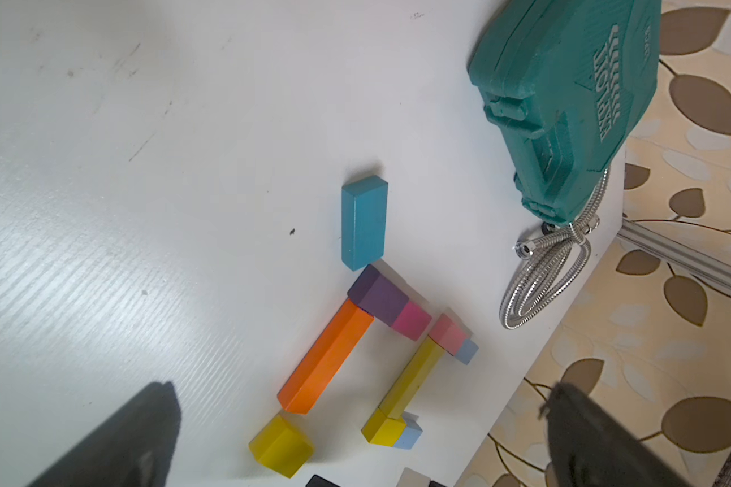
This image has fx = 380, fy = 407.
Sideways, where's the teal block at x=365, y=193 compared to the fingertips? (Unit: millimeters)

Right by 2 mm

Tell me the sideways distance I'd have to cover to line up with the orange block at x=305, y=386. (Unit: millimeters)

Left by 43 mm

Along the gripper's pointing direction, how far is the fingertip plane from the orange block at x=305, y=386? (Unit: millimeters)

About 130 mm

Relative to my fingertips, how far to the side is the long yellow block at x=429, y=351? (Unit: millimeters)

Right by 73 mm

